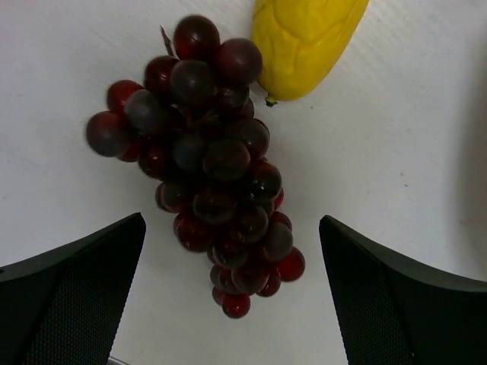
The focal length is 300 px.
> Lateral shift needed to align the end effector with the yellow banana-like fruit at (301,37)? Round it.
Estimate: 3 cm right.
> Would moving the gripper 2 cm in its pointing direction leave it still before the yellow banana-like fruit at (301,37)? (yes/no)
Yes
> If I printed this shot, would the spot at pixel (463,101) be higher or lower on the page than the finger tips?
In the shot, the spot at pixel (463,101) appears higher than the finger tips.
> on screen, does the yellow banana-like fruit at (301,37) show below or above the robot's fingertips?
The yellow banana-like fruit at (301,37) appears above the robot's fingertips in the picture.
